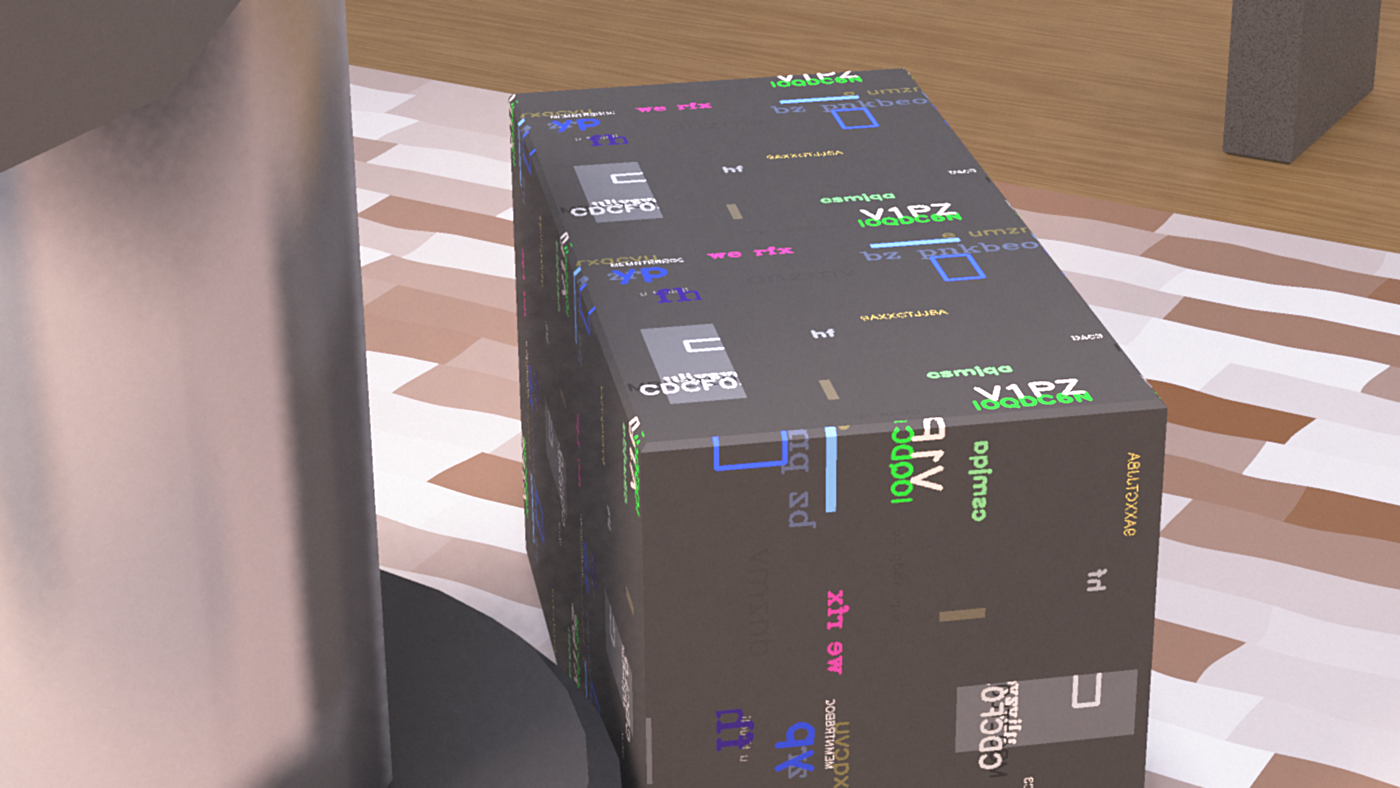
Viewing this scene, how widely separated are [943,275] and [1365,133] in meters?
2.314

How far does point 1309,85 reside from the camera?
2535 millimetres

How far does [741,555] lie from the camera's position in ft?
1.110

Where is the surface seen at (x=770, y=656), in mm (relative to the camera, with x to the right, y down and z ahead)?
(8, 31, 345)

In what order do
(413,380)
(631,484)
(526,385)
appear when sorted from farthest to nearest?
(413,380) → (526,385) → (631,484)

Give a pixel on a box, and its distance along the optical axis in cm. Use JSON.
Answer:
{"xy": [824, 447], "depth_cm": 33.5}

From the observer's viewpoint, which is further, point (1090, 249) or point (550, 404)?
point (1090, 249)

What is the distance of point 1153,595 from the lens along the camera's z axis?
350mm

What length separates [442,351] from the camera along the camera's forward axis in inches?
21.62

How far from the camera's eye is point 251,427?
0.994ft

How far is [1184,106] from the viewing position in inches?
105.62

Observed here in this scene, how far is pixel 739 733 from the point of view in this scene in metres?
0.348

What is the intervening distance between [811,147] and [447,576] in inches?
3.84

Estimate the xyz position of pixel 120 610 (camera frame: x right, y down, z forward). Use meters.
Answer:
(-0.059, 0.022, 0.300)

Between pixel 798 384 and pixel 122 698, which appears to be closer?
pixel 122 698

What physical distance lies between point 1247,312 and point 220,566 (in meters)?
0.302

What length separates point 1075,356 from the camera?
0.352 meters

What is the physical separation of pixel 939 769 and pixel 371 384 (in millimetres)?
206
